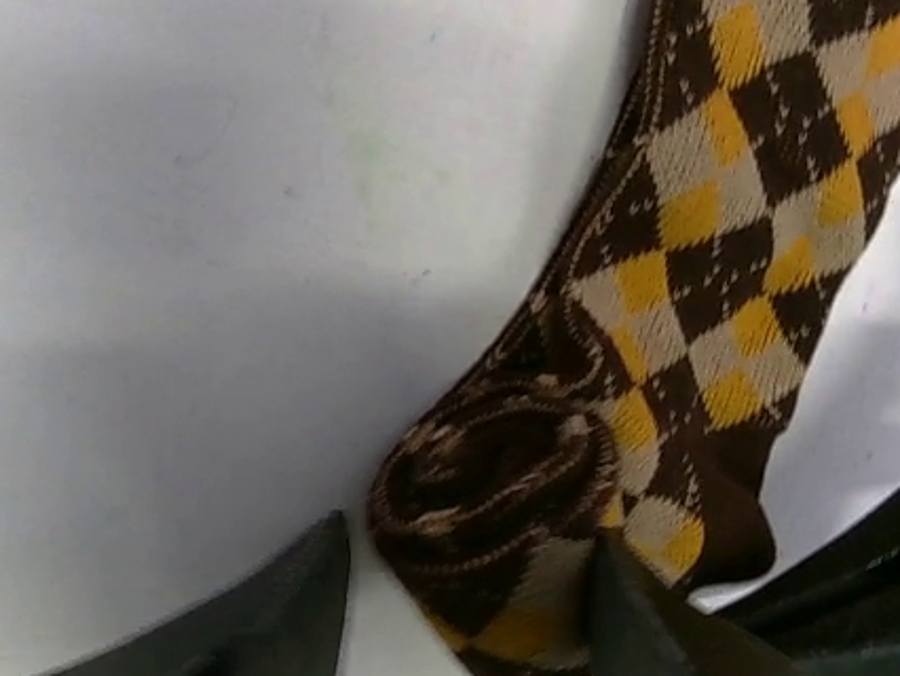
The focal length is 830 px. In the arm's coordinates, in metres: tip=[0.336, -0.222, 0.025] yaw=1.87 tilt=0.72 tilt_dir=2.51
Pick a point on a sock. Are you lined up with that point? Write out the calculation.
Sock: at (626, 406)
Spot straight below the gripper: (466, 540)
Offset right in the picture ≈ 0.036 m
Offset up in the picture ≈ 0.018 m
Picture right, in the arm's axes = (cos(yaw), sin(yaw)) = (cos(1.87), sin(1.87)) = (-0.295, 0.956)
Picture up, in the arm's axes = (-sin(yaw), cos(yaw)) = (-0.956, -0.295)
Move = offset right × picture right + offset up × picture up = 0.036 × (-0.295, 0.956) + 0.018 × (-0.956, -0.295) = (-0.028, 0.029) m
Goal = tip + move = (0.336, -0.222) + (-0.028, 0.029) = (0.308, -0.193) m
Length of the move = √((-0.028)² + 0.029²) = 0.040 m
Lined up (within 0.02 m)? 0.040 ≥ 0.02, so no
